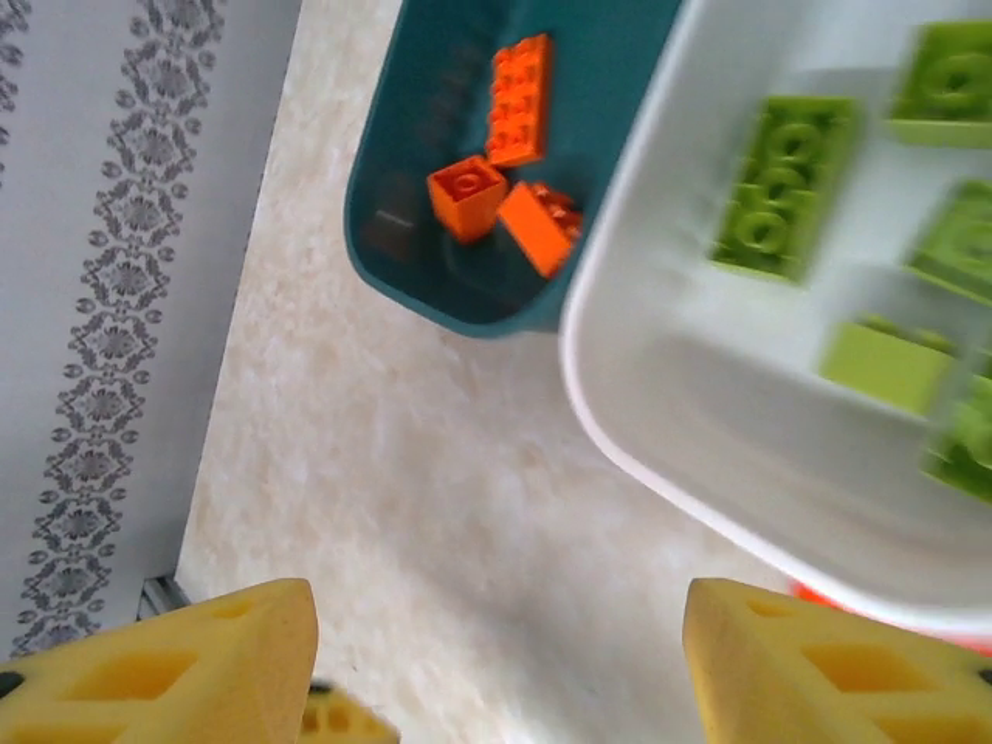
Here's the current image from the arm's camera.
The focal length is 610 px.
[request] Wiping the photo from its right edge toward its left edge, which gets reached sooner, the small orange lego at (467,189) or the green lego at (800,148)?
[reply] the green lego
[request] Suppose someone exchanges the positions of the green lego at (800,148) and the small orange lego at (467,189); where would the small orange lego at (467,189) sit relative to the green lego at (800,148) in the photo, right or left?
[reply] right
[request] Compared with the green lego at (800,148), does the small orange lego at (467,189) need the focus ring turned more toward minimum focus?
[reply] no
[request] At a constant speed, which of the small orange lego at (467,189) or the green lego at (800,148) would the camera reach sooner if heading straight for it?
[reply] the green lego
